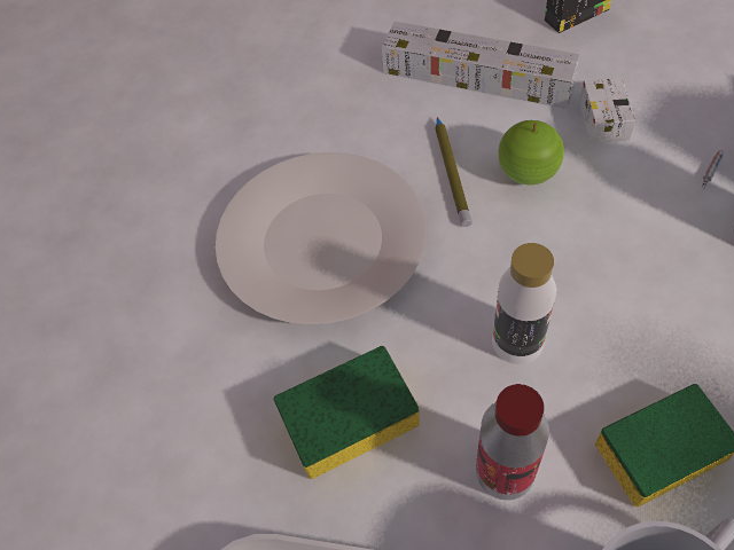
lens-to-pen at 453,174 distance ... 71.8 centimeters.
the plate at 321,237 to the spot at pixel 469,42 straight line ... 27.0 centimeters.
distance the spot at pixel 416,221 to the pen at 453,174 ... 6.9 centimeters.
